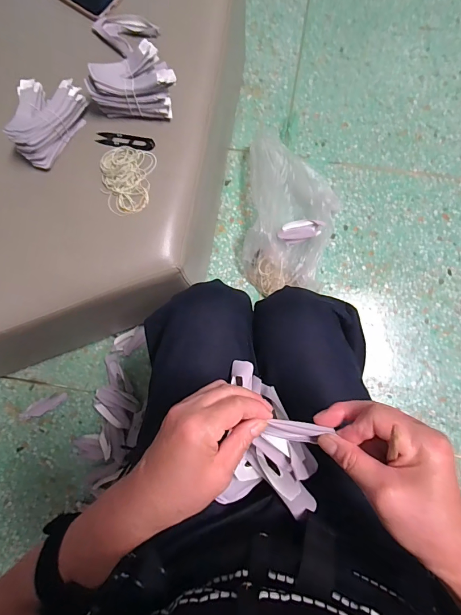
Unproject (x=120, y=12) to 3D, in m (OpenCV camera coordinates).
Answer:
(-0.201, -0.540, 0.622)

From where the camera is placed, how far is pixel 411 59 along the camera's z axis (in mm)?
1011

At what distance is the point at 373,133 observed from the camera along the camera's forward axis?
978 mm

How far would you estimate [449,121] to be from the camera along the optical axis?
3.225ft

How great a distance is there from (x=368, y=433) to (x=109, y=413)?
2.356ft

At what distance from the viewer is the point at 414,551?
0.242 m

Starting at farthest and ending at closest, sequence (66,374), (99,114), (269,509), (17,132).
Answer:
(66,374), (99,114), (17,132), (269,509)

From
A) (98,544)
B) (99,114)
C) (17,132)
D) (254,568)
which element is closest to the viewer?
(98,544)

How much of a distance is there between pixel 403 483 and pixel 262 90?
1.080 m

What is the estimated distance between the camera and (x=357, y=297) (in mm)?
917

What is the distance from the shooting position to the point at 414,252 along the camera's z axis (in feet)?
3.045

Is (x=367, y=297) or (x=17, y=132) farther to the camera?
(x=367, y=297)

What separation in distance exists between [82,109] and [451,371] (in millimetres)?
977

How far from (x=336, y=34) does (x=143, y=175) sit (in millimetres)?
893

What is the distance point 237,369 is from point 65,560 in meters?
0.227

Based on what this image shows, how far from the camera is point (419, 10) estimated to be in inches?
41.03

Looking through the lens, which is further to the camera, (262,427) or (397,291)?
(397,291)

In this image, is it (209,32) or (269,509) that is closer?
(269,509)

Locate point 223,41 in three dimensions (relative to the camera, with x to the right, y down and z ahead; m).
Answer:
(-0.014, -0.513, 0.659)

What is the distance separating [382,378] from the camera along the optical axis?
0.887 m

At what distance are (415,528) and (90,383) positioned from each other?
2.692 ft

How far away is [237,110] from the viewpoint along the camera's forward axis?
994 mm

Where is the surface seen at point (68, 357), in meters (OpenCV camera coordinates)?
(-0.413, 0.126, 0.904)
